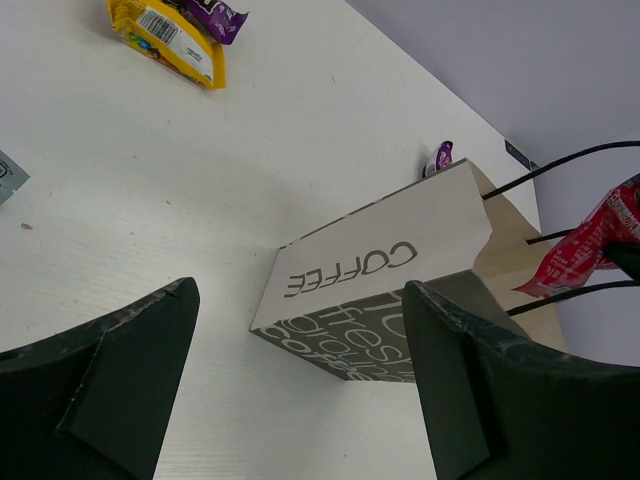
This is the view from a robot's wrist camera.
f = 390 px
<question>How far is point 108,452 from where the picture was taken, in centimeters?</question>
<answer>8.8</answer>
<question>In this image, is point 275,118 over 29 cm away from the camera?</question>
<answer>Yes</answer>
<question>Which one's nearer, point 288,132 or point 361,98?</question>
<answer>point 288,132</answer>
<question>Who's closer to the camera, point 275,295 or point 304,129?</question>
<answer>point 275,295</answer>
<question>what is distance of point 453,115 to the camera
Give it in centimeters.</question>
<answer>73.5</answer>
